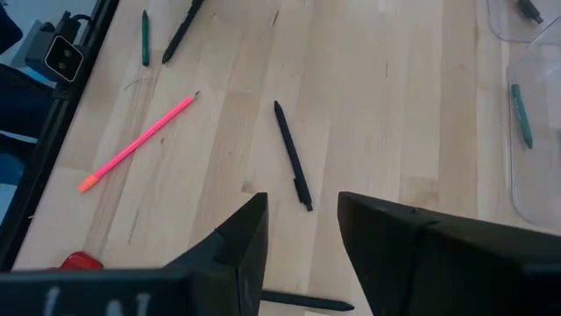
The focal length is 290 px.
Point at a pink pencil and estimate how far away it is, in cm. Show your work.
Pixel: (92, 179)
Opposite edges: (79, 190), (196, 96)
Size in the image = √((196 − 79)² + (190 − 96)²) = 150 px
Real size ≈ 18.1 cm
Depth = focal length × real size / size in the image = 290 × 18.1 / 150 = 35.0 cm
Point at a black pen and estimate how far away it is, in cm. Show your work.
Pixel: (304, 197)
Opposite edges: (276, 101), (309, 211)
Size in the image = √((309 − 276)² + (211 − 101)²) = 115 px
Real size ≈ 14.6 cm
Depth = focal length × real size / size in the image = 290 × 14.6 / 115 = 36.8 cm
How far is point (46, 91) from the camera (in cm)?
37.5
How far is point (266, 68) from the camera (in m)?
0.387
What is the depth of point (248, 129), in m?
0.364
